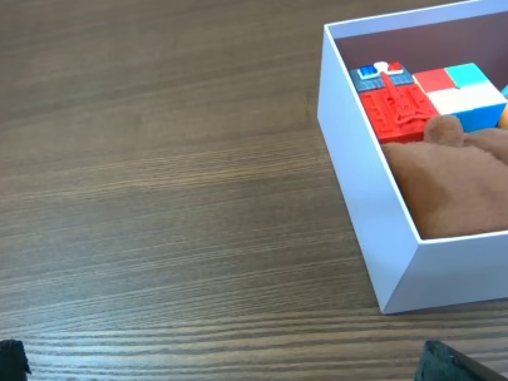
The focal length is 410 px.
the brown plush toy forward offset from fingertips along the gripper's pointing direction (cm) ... 14.1
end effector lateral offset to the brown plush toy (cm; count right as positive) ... 13.6
